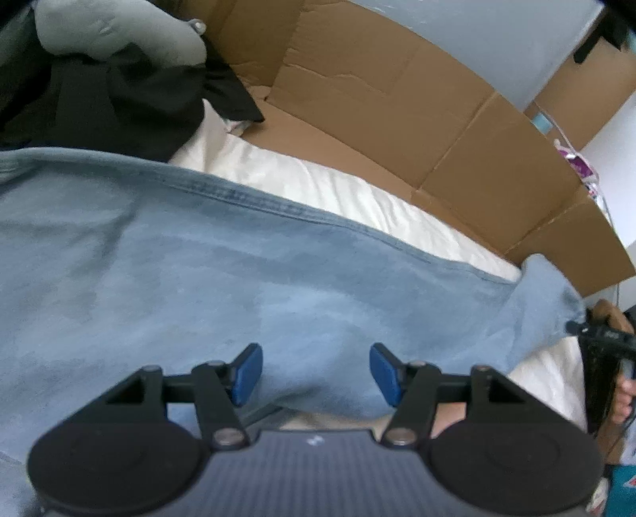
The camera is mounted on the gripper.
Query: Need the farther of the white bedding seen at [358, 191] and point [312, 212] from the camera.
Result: Looks like the white bedding seen at [358, 191].
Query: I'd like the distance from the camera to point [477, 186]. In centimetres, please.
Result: Estimated at 46.7 cm.
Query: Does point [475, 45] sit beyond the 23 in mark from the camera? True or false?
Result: false
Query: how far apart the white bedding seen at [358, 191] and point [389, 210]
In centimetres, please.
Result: Roughly 5.2 cm.
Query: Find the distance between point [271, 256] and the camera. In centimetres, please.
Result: It's 26.8 cm away.
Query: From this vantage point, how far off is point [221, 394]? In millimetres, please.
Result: About 76 mm.
